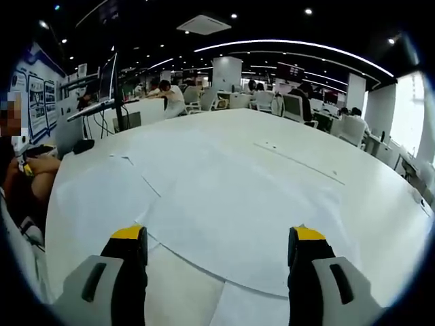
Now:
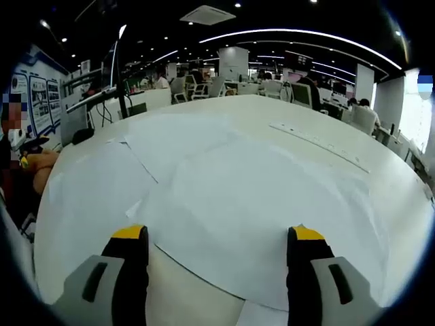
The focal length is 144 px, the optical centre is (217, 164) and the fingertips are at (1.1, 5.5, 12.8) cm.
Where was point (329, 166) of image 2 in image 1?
[304, 181]
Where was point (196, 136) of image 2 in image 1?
[190, 155]
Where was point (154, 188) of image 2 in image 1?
[157, 200]
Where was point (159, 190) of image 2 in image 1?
[161, 202]
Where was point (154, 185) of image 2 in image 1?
[157, 199]
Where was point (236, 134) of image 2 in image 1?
[224, 152]
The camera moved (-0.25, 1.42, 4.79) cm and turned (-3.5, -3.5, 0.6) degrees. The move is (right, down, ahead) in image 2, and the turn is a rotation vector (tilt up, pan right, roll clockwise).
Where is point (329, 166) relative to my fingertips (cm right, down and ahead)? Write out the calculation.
Match in image 1: (304, 181)
Lens distortion: too large to triangulate
Depth ≈ 19.7 cm
Right of the camera ≈ 19.8 cm
Down from the camera ≈ 0.3 cm
From the fingertips = (right, down, depth) - fingertips = (19.8, 0.3, 19.7) - (1.1, 5.5, 12.8) = (18.7, -5.2, 6.9) cm
Between the fingers? no
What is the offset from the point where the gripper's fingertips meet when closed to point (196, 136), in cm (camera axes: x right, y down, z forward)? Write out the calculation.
Match in image 1: (190, 155)
Lens distortion: small
Corrected for the turn = (190, 155) rotated by (3.5, 3.5, -0.6) degrees = (199, 146)
Disparity in y = 146 - 136 = 10 px
Pixels from centre = 146 - 164 = -18 px
Depth = (focal length * move down - pixels from centre * move ahead) / disparity = (144 * 1.42 - (-18) * 4.79) / 10 = (204.48 - (-86.22)) / 10 = 290.7 / 10 = 29.1 cm
Right of the camera ≈ -4.3 cm
Down from the camera ≈ -5.8 cm
From the fingertips = (right, down, depth) - fingertips = (-4.3, -5.8, 29.1) - (1.1, 5.5, 12.8) = (-5.4, -11.3, 16.3) cm
Between the fingers? no
